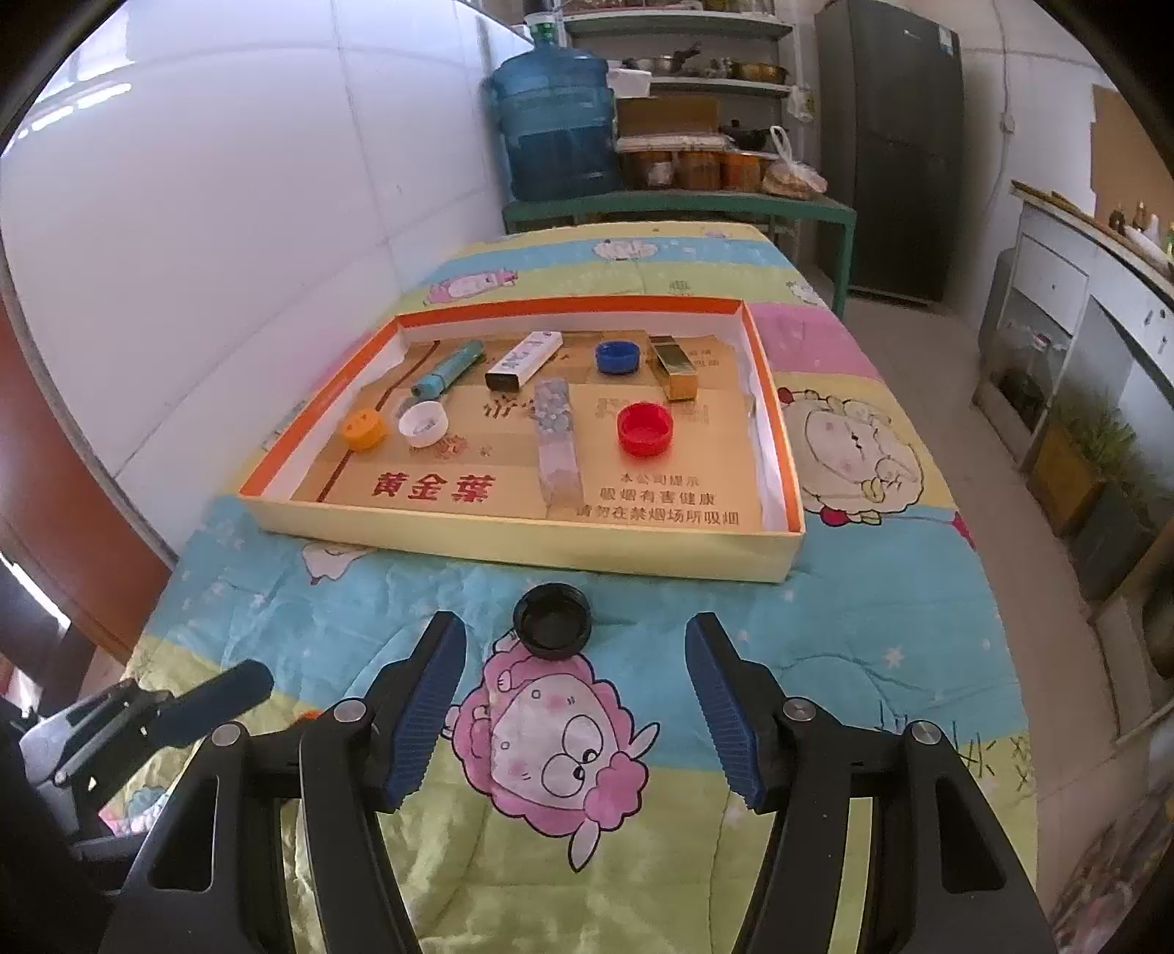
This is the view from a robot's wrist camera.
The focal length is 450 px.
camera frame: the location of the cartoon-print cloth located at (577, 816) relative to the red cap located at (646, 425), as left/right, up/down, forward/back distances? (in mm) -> left: 38 millimeters; down: 149 millimeters; back: 122 millimeters
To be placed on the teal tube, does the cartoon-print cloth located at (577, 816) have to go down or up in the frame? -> up
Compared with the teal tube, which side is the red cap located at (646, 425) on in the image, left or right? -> right
